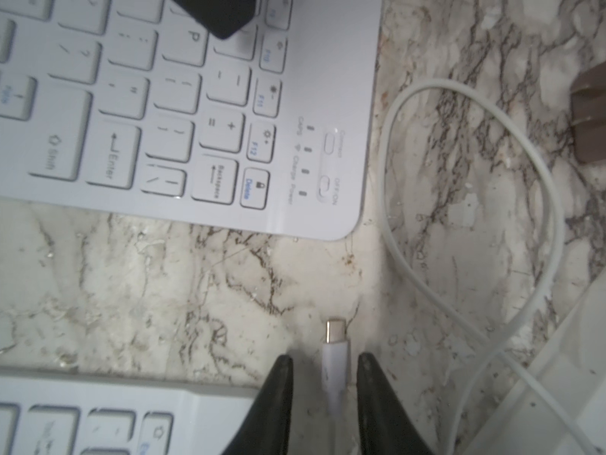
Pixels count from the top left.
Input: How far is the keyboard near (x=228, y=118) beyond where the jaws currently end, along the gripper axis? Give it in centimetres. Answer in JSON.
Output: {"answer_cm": 4.0}
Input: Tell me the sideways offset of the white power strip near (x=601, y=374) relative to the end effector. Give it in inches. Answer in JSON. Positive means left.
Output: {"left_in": -4.3}
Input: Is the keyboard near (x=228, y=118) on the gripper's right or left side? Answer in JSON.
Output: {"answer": "left"}
